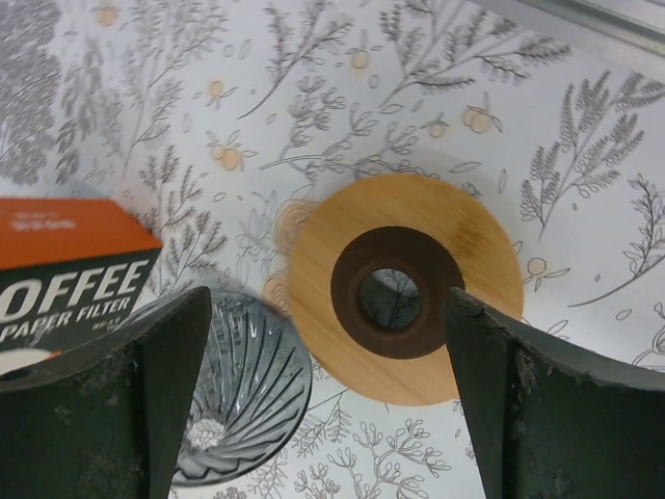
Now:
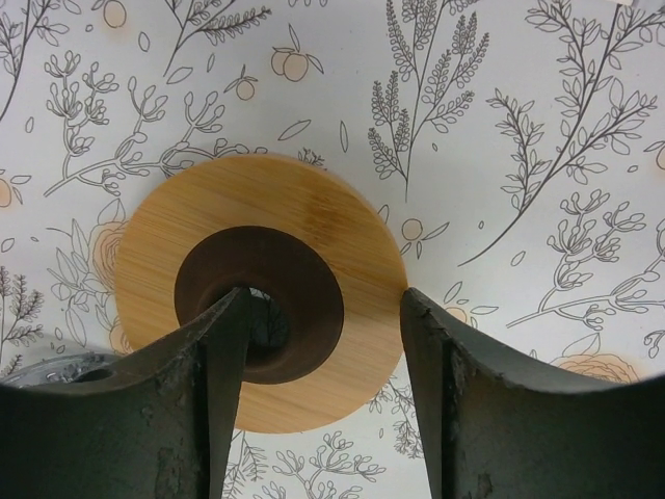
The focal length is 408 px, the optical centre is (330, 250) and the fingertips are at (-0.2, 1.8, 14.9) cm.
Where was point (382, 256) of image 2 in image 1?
[508, 279]
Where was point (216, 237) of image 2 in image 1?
[383, 230]
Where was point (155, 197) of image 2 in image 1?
[347, 188]
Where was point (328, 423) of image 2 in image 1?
[419, 406]
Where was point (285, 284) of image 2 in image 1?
[428, 279]
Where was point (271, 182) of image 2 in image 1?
[439, 199]
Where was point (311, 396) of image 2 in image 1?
[413, 376]
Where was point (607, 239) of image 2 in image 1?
out of view
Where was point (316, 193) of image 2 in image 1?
[470, 217]
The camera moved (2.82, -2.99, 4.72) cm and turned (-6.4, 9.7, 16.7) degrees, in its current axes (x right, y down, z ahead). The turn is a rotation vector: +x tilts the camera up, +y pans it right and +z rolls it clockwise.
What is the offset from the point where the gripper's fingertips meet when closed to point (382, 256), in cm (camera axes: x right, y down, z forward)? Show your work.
Match in image 1: (508, 279)
Lens distortion: small
Corrected for the turn = (508, 279) rotated by (6.4, -9.7, -16.7) degrees = (427, 194)
Shift in y = 194 - 256 = -62 px
Pixels from centre = 194 - 250 = -56 px
Depth = (focal length * move down - pixels from centre * move ahead) / shift = (408 * (-2.99) - (-56) * 4.72) / (-62) = (-1219.92 - (-264.32)) / (-62) = -955.6 / (-62) = 15.4 cm
Right of the camera = (x - centre x) * depth / focal length = (382 - 330) * 15.4 / 408 = 2.0 cm
Down from the camera = (y - centre y) * depth / focal length = (256 - 250) * 15.4 / 408 = 0.2 cm
From the fingertips = (right, down, depth) - fingertips = (2.0, 0.2, 15.4) - (-0.2, 1.8, 14.9) = (2.2, -1.6, 0.5) cm
Between the fingers? maybe
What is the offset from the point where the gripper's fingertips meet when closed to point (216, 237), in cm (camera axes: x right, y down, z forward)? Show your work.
Match in image 1: (383, 230)
Lens distortion: small
Corrected for the turn = (383, 230) rotated by (6.4, -9.7, -16.7) degrees = (300, 180)
Shift in x = 300 - 216 = 84 px
Pixels from centre = 300 - 330 = -30 px
Depth = (focal length * move right - pixels from centre * move ahead) / shift = (408 * 2.82 - (-30) * 4.72) / 84 = (1150.56 - (-141.6)) / 84 = 1292.16 / 84 = 15.4 cm
Right of the camera = (x - centre x) * depth / focal length = (216 - 330) * 15.4 / 408 = -4.3 cm
Down from the camera = (y - centre y) * depth / focal length = (237 - 250) * 15.4 / 408 = -0.5 cm
From the fingertips = (right, down, depth) - fingertips = (-4.3, -0.5, 15.4) - (-0.2, 1.8, 14.9) = (-4.1, -2.3, 0.5) cm
Between the fingers? no
